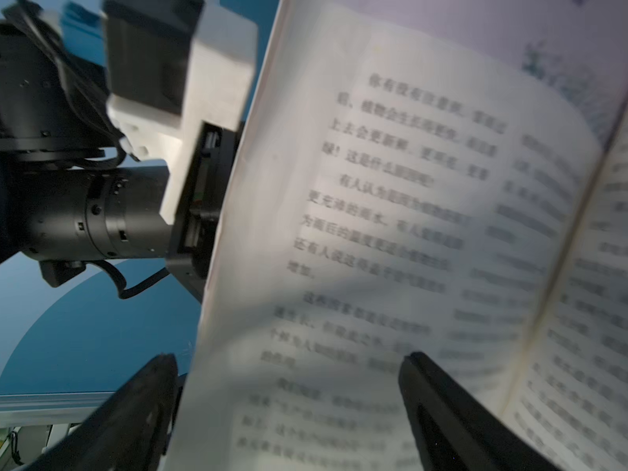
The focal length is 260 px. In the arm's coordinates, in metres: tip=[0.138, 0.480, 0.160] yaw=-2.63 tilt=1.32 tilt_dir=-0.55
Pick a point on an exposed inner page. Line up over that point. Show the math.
Exposed inner page: at (583, 409)
Where the gripper would land: (505, 386)
Gap right in the image ≈ 0.029 m
Gap up in the image ≈ -0.010 m
Image right, in the arm's axes = (cos(yaw), sin(yaw)) = (cos(-2.63), sin(-2.63)) = (-0.872, -0.490)
Image up, in the arm's axes = (-sin(yaw), cos(yaw)) = (0.490, -0.872)
Move = gap right × image right + gap up × image up = 0.029 × (-0.872, -0.490) + (-0.010) × (0.490, -0.872) = (-0.030, -0.005) m
Target = tip + move = (0.138, 0.480) + (-0.030, -0.005) = (0.108, 0.475) m
Distance to move = √((-0.030)² + (-0.005)²) = 0.030 m
Lined up already (within 0.02 m)? 0.030 ≥ 0.02, so no
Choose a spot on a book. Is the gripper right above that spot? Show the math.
Book: at (441, 216)
Where the gripper would land: (505, 386)
Gap right in the image ≈ 0.045 m (measured in the arm's xy plane; from this camera angle, the point appears left of the landing spot)
Gap up in the image ≈ 0.052 m
Image right, in the arm's axes = (cos(yaw), sin(yaw)) = (cos(-2.63), sin(-2.63)) = (-0.872, -0.490)
Image up, in the arm's axes = (-sin(yaw), cos(yaw)) = (0.490, -0.872)
Move = gap right × image right + gap up × image up = 0.045 × (-0.872, -0.490) + 0.052 × (0.490, -0.872) = (-0.014, -0.067) m
Target = tip + move = (0.138, 0.480) + (-0.014, -0.067) = (0.124, 0.413) m
Distance to move = √((-0.014)² + (-0.067)²) = 0.068 m
Lined up (within 0.02 m)? 0.068 ≥ 0.02, so no
